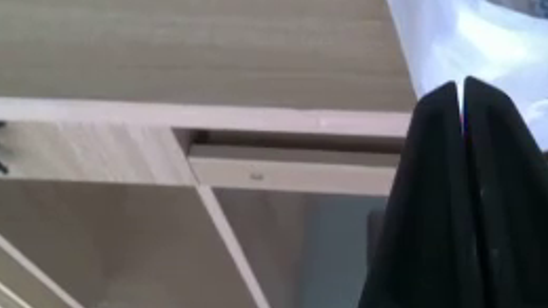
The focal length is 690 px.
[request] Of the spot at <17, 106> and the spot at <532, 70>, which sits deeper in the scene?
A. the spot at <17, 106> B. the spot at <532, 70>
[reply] A
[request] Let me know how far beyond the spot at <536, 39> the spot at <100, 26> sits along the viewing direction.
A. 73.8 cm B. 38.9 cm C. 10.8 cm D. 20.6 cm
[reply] D
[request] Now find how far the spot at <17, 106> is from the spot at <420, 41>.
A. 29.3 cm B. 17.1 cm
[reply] A
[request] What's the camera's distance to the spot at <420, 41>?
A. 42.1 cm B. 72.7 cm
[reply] A
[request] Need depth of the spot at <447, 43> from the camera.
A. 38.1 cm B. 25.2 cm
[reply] A
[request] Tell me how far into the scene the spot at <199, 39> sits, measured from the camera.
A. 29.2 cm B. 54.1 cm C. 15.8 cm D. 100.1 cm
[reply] B
